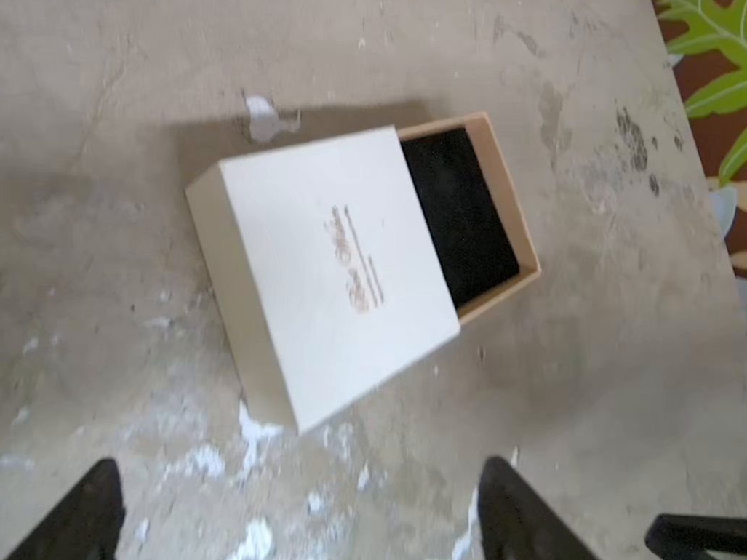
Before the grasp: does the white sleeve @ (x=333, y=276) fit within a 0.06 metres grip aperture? no
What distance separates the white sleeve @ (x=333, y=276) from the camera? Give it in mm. roughly 185 millimetres
